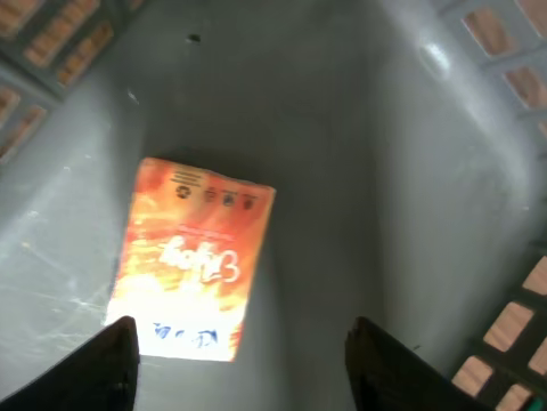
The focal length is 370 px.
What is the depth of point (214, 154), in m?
0.17
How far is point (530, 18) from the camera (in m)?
0.15
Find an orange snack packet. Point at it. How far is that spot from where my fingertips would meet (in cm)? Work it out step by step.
Where the fingertips would meet: at (236, 337), depth: about 9.5 cm
Orange snack packet: at (199, 211), depth: about 13.9 cm
Forward = object depth - fingertip depth = 13.9 - 9.5 = 4.4 cm
Right of the fingertips: about -1.4 cm
Down from the fingertips: about -3.2 cm
Straight-line distance = sqrt(forward^2 + right^2 + down^2) = sqrt(4.4^2 + (-1.4)^2 + (-3.2)^2) = 5.6 cm
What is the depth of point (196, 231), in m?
0.14
